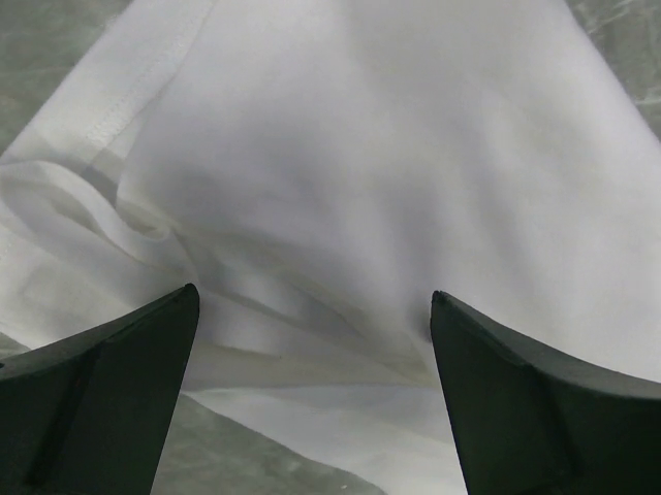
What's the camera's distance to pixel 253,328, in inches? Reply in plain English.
The depth is 6.0 inches.
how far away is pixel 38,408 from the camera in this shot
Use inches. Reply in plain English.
Somewhere near 2.7 inches.
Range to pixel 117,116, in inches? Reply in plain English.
Approximately 4.9 inches.
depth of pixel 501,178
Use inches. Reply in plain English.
It's about 5.9 inches away.
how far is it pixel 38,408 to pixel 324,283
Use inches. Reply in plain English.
approx 3.7 inches
